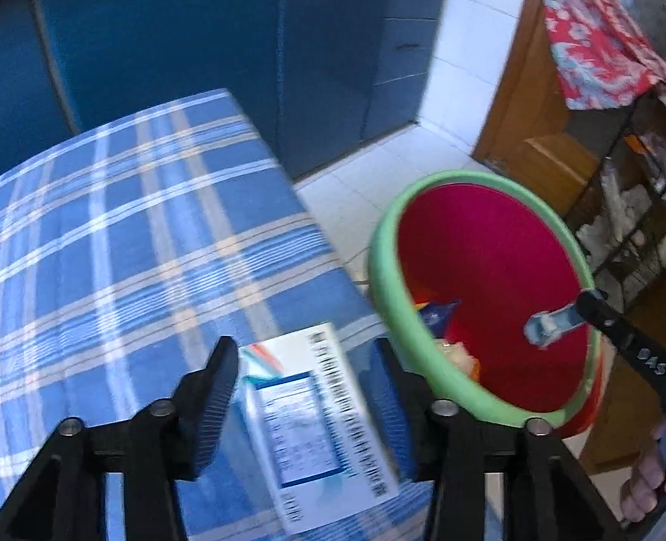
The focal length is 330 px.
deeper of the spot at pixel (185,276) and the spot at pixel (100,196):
the spot at pixel (100,196)
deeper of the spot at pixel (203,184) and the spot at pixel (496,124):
the spot at pixel (496,124)
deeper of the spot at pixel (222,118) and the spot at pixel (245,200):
the spot at pixel (222,118)
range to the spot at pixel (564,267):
29.1 cm
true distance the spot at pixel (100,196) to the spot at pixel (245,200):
12.6 cm
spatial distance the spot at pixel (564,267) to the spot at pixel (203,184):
36.0 cm
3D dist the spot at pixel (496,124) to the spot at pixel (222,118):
116.4 cm
